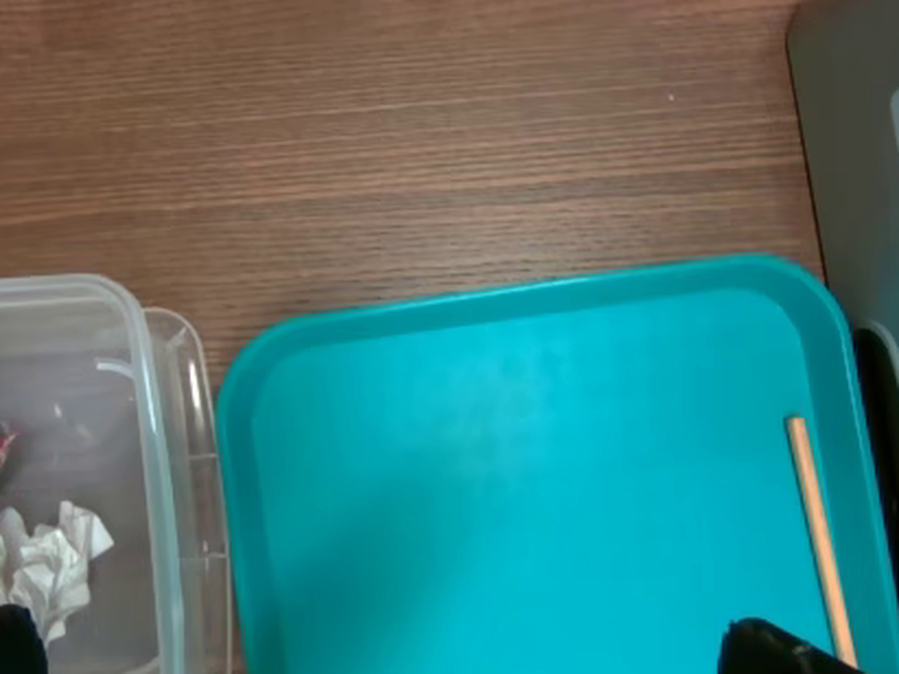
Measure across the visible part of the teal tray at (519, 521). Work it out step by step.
Real size ≈ 30.3 cm
Opposite edges: (236, 587), (875, 500)
Apparent size = √((875 - 236)² + (587 - 500)²) = 645 px
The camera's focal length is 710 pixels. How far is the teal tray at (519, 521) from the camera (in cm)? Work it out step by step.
Depth = focal length × real size / apparent size = 710 × 30.3 / 645 = 33.4 cm
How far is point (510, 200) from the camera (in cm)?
35.2
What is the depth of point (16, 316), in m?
0.272
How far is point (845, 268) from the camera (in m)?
0.342
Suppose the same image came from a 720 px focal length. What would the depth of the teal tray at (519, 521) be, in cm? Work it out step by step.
Depth = focal length × real size / apparent size = 720 × 30.3 / 645 = 33.8 cm
